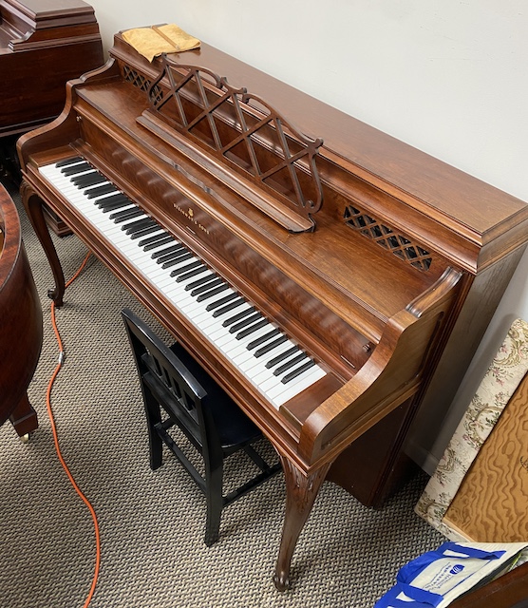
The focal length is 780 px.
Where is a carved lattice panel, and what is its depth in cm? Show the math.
Pixel: (240, 132)
Edge pixels: (160, 75), (322, 199)
Span in the image = √((322 − 160)² + (199 − 75)²) = 204 px
Actual span ≈ 70.0 cm
Depth = focal length × actual span / span in the image = 780 × 70.0 / 204 = 267.6 cm
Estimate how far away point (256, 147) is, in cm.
268.9
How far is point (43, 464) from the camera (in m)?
3.17
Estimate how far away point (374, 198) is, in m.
2.41
